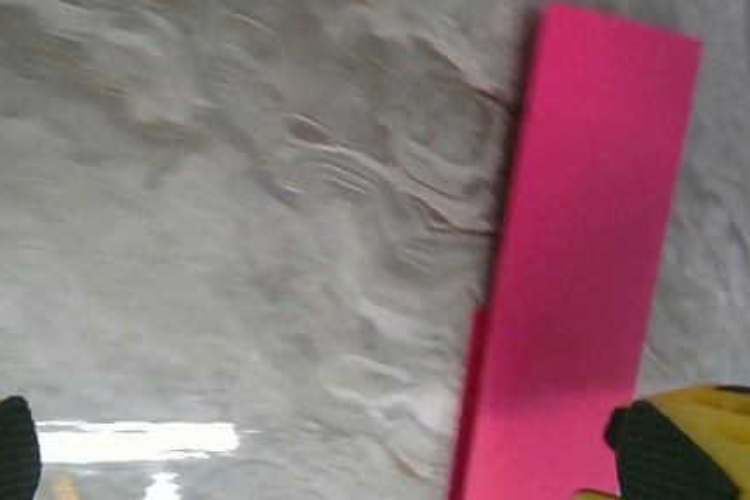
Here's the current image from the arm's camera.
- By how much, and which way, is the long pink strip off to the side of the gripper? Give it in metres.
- 0.083 meters right.
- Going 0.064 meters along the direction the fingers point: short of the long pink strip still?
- Yes.
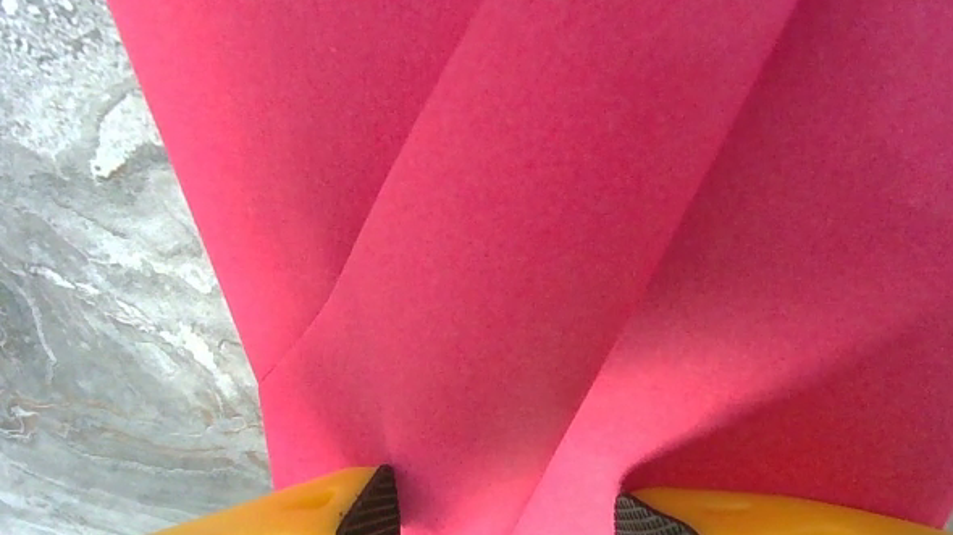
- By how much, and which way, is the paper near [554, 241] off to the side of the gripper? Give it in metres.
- 0.003 meters right.
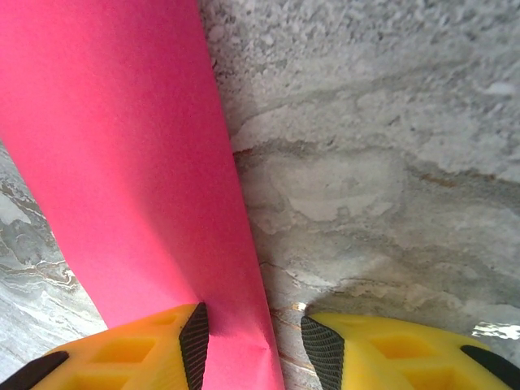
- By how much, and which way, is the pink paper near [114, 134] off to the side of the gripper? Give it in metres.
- 0.038 meters left.
